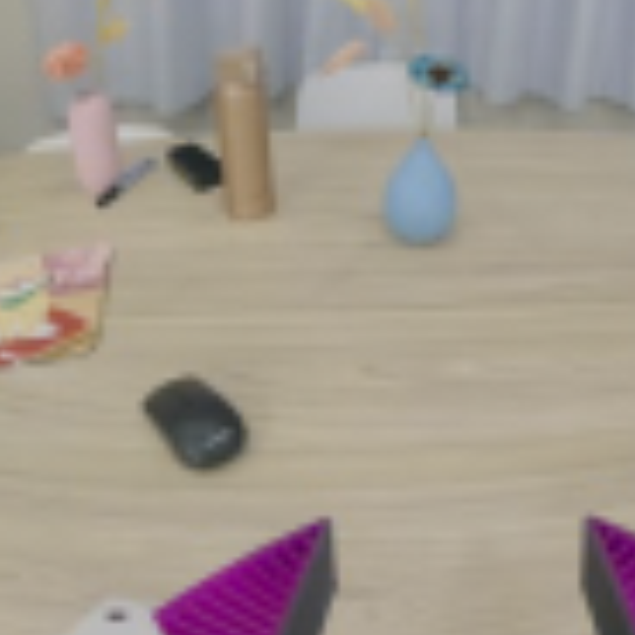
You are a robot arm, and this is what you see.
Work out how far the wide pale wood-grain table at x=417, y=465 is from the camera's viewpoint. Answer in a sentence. Its depth is about 456 mm.
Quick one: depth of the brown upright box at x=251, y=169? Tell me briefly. About 722 mm from the camera.
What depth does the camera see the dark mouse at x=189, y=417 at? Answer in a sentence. Its depth is about 470 mm.
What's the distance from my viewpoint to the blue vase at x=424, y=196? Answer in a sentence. I'd say 652 mm.
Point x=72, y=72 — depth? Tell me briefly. 718 mm or so.
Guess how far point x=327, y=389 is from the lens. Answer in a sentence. Its depth is about 527 mm.
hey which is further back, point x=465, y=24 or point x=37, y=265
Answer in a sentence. I'd go with point x=465, y=24.
